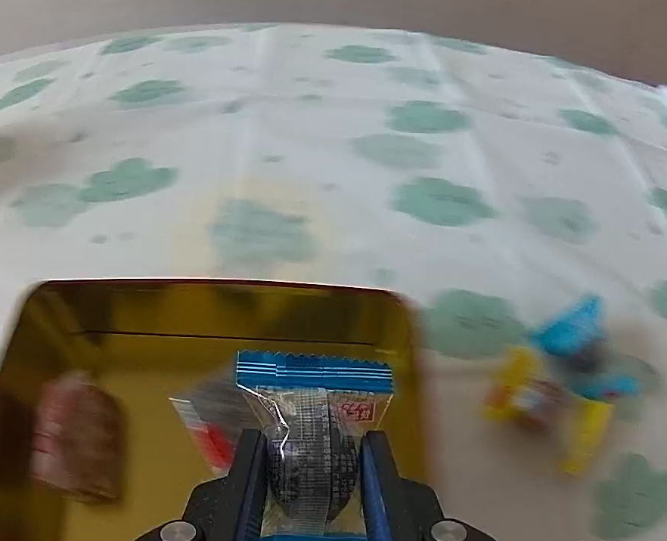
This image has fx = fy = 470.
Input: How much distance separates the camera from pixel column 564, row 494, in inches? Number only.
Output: 7.4
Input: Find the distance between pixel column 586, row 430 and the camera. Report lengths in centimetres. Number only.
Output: 19.6
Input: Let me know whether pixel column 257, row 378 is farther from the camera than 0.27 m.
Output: No
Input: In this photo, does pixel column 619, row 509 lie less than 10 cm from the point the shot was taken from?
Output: No
